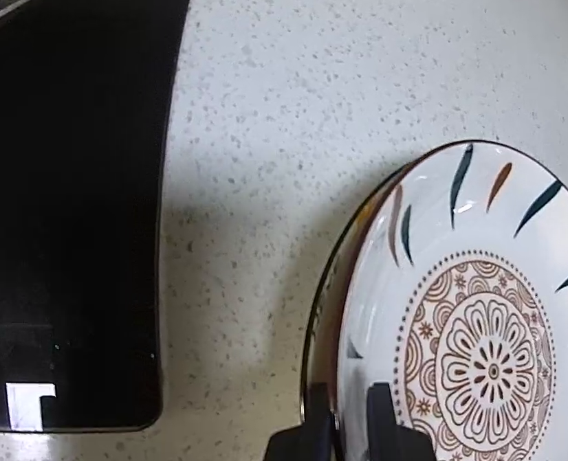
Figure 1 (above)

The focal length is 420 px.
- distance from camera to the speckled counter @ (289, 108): 18.0 centimeters.
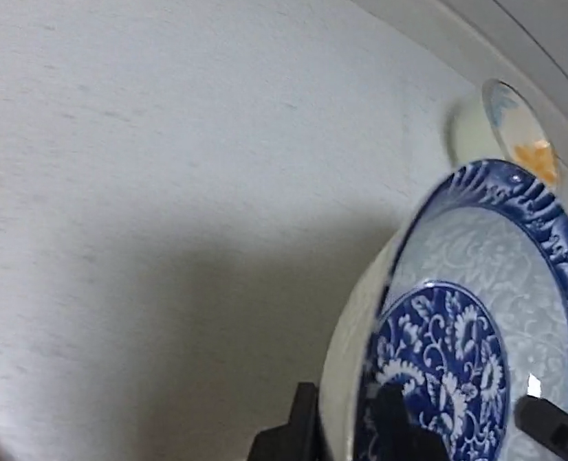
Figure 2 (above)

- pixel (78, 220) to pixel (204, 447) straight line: 11.6 centimeters.
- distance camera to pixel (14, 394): 13.9 centimeters.
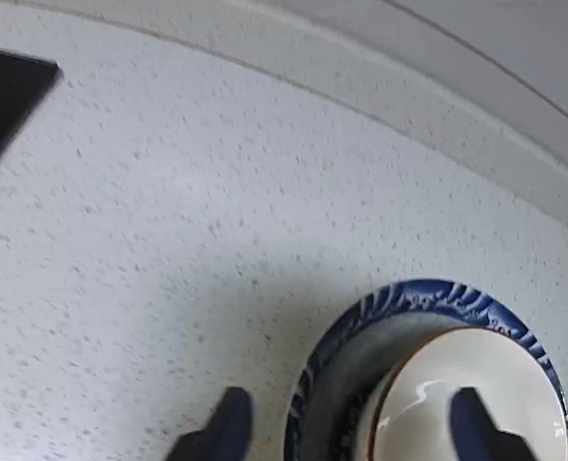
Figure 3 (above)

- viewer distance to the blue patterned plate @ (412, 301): 20.2 centimeters.
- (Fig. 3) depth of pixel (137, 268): 21.4 centimeters.
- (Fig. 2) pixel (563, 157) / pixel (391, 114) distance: 35.1 centimeters.
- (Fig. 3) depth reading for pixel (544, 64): 24.4 centimeters.
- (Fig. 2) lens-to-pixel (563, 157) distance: 49.1 centimeters.
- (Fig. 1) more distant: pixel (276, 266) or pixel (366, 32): Pixel (366, 32).
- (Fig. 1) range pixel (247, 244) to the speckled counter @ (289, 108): 6.4 centimeters.
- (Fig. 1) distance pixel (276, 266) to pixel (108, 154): 7.6 centimeters.
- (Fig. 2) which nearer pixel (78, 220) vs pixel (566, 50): Pixel (78, 220).
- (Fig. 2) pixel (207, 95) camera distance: 23.1 centimeters.
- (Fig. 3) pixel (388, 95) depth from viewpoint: 30.0 centimeters.
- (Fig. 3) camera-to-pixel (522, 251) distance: 30.9 centimeters.
